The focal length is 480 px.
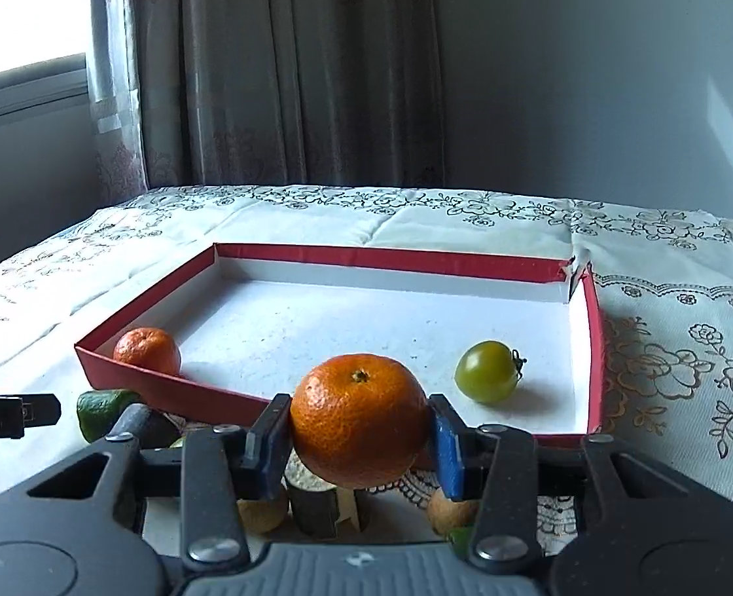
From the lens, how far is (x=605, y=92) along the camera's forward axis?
95.3cm

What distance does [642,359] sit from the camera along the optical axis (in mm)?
290

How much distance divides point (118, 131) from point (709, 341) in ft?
3.16

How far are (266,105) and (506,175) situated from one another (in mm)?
654

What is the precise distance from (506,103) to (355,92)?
39.1 cm

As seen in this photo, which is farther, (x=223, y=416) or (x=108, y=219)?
(x=108, y=219)

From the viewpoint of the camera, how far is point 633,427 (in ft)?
0.78

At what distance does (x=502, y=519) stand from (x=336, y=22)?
3.717ft

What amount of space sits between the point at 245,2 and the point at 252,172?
357 millimetres

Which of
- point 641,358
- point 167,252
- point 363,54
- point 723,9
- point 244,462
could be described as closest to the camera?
point 244,462

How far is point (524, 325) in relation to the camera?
33.6 cm

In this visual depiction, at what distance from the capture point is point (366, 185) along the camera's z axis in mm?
1254

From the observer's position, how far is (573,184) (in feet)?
3.62

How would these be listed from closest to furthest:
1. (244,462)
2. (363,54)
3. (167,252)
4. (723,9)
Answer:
(244,462) < (167,252) < (723,9) < (363,54)

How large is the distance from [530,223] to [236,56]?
0.67 m

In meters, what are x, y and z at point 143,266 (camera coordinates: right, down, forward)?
(-0.239, -0.033, 0.487)

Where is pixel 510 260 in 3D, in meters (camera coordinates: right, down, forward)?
(0.110, -0.029, 0.364)

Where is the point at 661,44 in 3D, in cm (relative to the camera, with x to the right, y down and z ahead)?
(63.6, -53.8, 80.6)

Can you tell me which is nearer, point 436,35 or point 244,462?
point 244,462

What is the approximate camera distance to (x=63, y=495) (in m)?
0.07

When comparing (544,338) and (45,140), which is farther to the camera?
(45,140)

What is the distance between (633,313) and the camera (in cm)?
34.4

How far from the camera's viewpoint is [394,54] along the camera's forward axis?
3.835 ft
